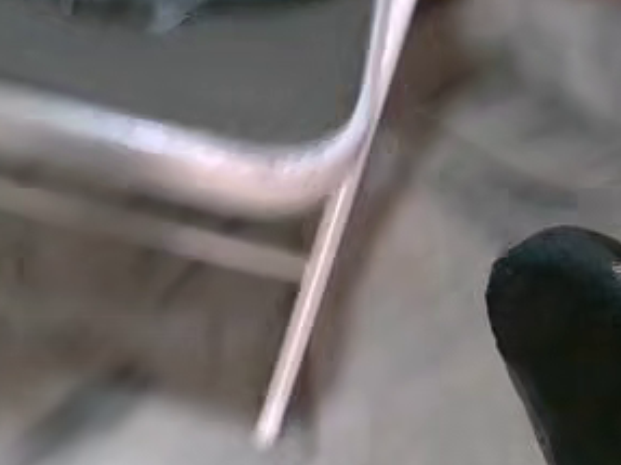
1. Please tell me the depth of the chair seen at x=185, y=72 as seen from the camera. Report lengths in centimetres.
51.2 centimetres
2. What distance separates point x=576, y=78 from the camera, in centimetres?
112.3 centimetres
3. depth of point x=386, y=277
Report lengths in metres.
0.942 metres
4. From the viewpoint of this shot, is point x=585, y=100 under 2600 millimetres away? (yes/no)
Yes
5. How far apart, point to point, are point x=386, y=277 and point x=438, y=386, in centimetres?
12.1 centimetres
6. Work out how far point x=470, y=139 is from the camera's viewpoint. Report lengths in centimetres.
104.5 centimetres
